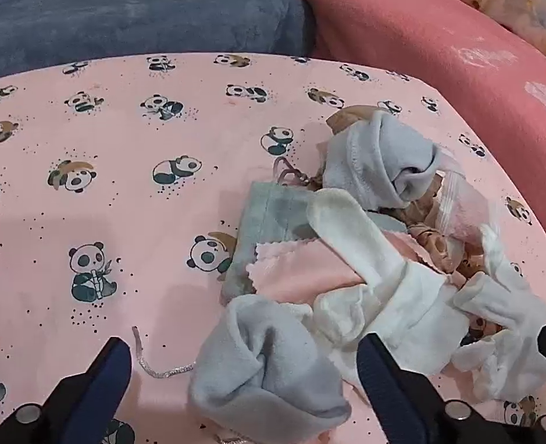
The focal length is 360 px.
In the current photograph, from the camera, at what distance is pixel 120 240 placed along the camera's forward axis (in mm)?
184

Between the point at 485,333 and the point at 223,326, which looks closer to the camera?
the point at 223,326

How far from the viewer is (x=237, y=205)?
21.5 cm

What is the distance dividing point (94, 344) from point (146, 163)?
0.123 meters

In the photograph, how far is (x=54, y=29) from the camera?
0.341 meters

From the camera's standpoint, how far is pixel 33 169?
203 millimetres

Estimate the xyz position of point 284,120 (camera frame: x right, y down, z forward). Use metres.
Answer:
(0.010, -0.081, 0.277)

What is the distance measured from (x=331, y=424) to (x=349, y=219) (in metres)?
0.093

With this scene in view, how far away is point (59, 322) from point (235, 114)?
0.637ft

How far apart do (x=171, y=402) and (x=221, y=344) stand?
57 mm

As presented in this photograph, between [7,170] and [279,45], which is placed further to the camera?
[279,45]

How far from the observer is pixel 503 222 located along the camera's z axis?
0.891 ft

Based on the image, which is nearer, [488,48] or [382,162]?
[382,162]

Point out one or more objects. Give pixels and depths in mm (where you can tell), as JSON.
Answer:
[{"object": "short silvery string", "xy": [155, 374]}, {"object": "table", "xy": [16, 235], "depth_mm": 170}, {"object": "pink rag", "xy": [295, 270], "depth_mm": 159}, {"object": "rolled grey sock", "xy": [267, 380], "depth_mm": 106}, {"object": "blue cushion", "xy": [98, 20], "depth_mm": 380}]

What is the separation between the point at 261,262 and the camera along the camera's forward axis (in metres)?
0.160

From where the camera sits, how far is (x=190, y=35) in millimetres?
465

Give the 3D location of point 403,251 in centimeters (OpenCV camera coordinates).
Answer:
(6.5, 1.4, 16.8)

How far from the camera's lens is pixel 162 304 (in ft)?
0.547
